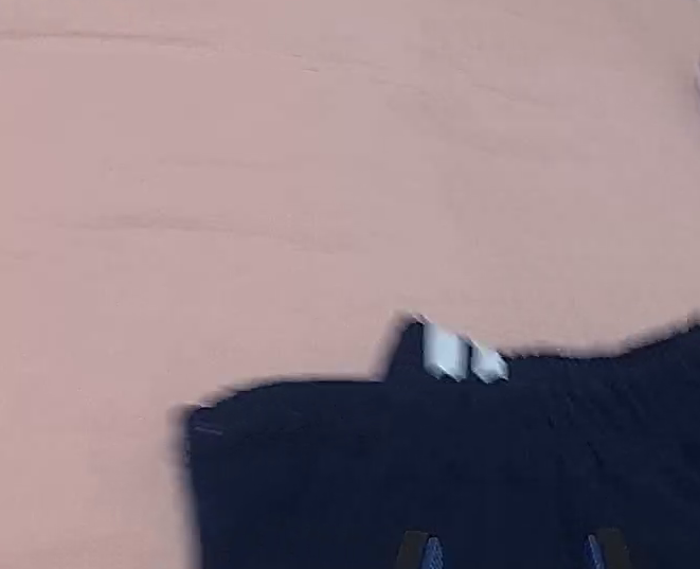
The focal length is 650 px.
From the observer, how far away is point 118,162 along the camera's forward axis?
274mm

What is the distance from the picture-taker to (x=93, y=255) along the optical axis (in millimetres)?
243

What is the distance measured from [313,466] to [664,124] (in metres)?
0.369

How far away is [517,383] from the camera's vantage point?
22.3 cm

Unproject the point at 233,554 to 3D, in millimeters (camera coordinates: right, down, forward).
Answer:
(-36, 76, 180)

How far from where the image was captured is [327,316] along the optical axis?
0.822ft

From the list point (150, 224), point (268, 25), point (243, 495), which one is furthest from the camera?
point (268, 25)

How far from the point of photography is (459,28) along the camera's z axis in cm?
42.3

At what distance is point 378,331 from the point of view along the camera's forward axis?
252 mm

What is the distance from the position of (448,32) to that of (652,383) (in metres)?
0.282

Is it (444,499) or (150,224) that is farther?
(150,224)

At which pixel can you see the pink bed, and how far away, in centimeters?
[205, 157], 28.8 centimeters

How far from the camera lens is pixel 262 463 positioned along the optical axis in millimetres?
196

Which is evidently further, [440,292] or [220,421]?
[440,292]

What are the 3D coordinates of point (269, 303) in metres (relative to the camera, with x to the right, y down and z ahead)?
(-0.030, 0.007, 0.247)

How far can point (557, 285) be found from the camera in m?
0.292

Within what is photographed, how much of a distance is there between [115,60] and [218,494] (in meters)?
0.233

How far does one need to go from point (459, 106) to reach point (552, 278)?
12.2cm
